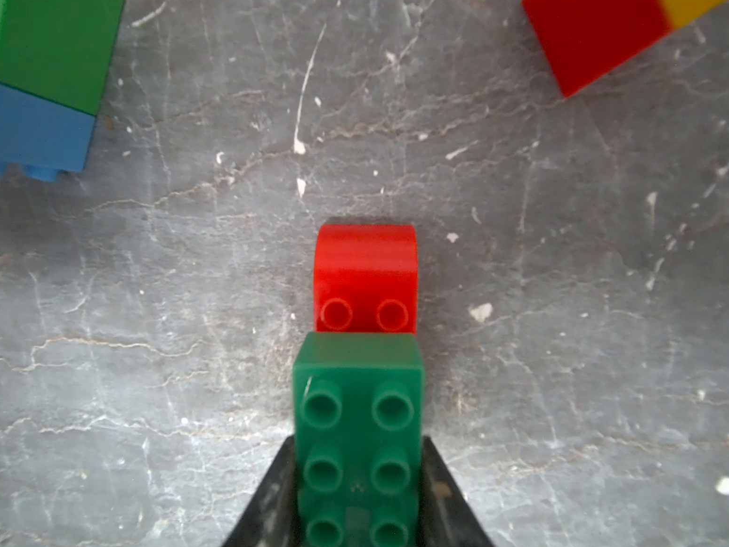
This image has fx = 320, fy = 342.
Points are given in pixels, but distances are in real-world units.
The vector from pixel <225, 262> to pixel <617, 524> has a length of 17.6 centimetres.
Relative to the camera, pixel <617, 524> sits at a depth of 12.3 centimetres.
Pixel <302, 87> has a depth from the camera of 10.5 centimetres.
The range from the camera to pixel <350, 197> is 10.9 centimetres.
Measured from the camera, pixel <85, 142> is 10.8 centimetres away.
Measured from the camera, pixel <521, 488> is 12.3 centimetres away.
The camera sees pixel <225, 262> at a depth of 11.5 centimetres.
